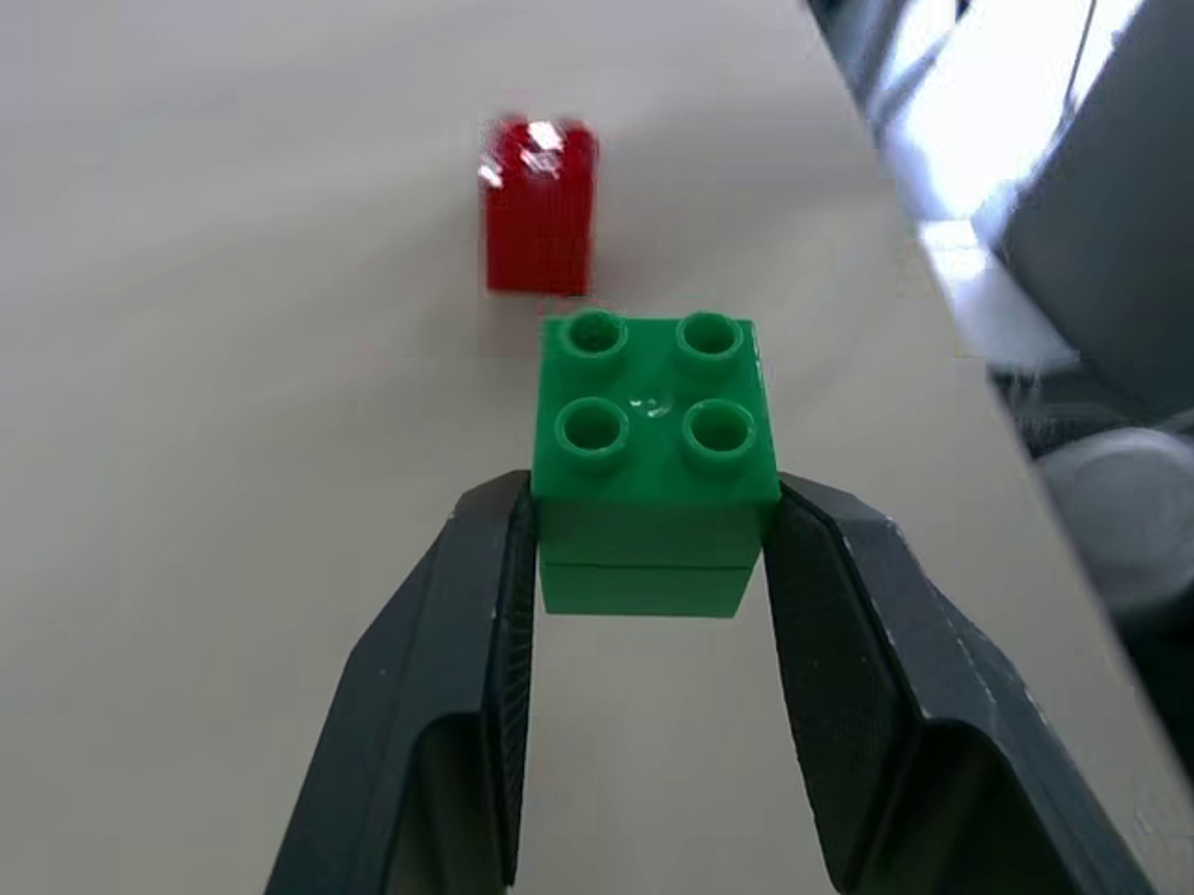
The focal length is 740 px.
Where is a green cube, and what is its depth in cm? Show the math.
Pixel: (655, 437)
Opposite edges: (534, 461), (775, 466)
Apparent size = √((775 − 534)² + (466 − 461)²) = 241 px
True size ≈ 3.0 cm
Depth = focal length × true size ÷ apparent size = 740 × 3.0 ÷ 241 = 9.2 cm
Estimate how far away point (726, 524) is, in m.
0.095
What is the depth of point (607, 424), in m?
0.095
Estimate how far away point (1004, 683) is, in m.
0.062
